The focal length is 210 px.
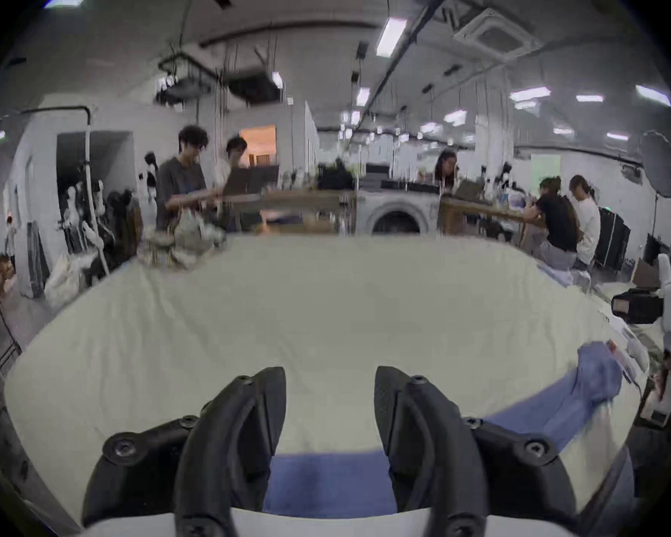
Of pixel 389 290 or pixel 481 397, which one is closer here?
pixel 481 397

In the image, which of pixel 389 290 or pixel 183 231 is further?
pixel 183 231

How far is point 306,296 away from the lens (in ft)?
1.529

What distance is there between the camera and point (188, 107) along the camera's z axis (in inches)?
148.02

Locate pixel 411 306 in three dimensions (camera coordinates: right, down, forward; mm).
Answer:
(163, 80, 438)

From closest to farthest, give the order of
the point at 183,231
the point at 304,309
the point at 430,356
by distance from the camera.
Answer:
the point at 430,356 → the point at 304,309 → the point at 183,231

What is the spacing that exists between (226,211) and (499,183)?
452.1 centimetres

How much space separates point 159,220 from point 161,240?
942mm

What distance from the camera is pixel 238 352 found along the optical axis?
0.298 metres

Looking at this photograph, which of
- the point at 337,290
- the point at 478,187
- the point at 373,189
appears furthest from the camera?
the point at 478,187

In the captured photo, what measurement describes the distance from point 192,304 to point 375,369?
40.1cm

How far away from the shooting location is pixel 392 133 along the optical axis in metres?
6.562

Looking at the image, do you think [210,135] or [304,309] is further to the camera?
[210,135]

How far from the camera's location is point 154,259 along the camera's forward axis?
585mm

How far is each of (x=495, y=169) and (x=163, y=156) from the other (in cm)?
859.8

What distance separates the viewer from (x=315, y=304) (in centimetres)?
43.7

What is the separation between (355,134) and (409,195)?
6.753 m

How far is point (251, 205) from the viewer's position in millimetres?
1390

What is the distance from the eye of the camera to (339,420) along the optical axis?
0.691ft

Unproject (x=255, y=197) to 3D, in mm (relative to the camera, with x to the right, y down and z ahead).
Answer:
(-486, -436, 1202)

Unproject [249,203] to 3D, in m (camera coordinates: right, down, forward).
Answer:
(-0.589, -0.456, 1.364)

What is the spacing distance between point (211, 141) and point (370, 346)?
6.274 metres

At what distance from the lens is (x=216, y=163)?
4.720m
